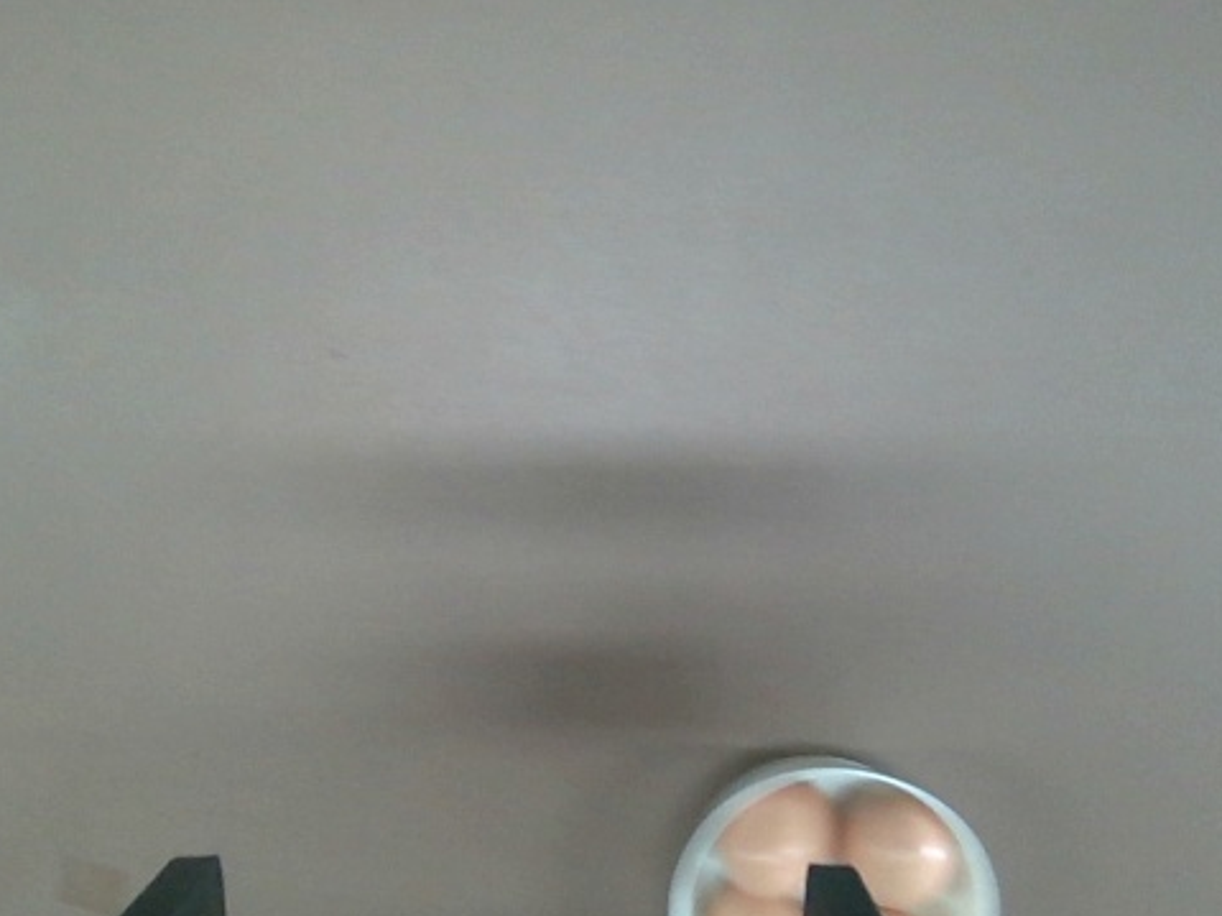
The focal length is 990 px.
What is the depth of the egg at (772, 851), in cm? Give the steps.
Physical size ≈ 4.9 cm
Endpoints: (740, 889), (821, 795)
Size in pixels = √((821 − 740)² + (889 − 795)²) = 124 px
Distance = focal length × physical size ÷ size in pixels = 990 × 4.9 ÷ 124 = 39.1 cm
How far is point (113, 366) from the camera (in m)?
0.408
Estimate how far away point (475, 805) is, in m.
0.422
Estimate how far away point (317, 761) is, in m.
0.423
